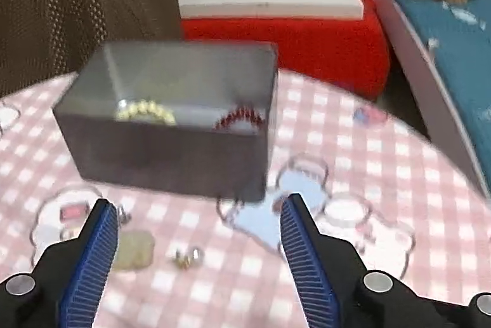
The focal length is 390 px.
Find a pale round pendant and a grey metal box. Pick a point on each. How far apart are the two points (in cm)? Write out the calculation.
Pale round pendant: pixel (135, 250), depth ~ 23.6 cm
Grey metal box: pixel (170, 150), depth ~ 24.9 cm
Offset across the image ~ 6.7 cm
Depth offset = 24.9 - 23.6 = 1.3 cm
Distance = sqrt(offset across the image**2 + depth offset**2) = sqrt(6.7**2 + 1.3**2) = 6.8 cm
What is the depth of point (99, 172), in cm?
28.6
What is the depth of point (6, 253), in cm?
25.0
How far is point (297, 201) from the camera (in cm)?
11.3
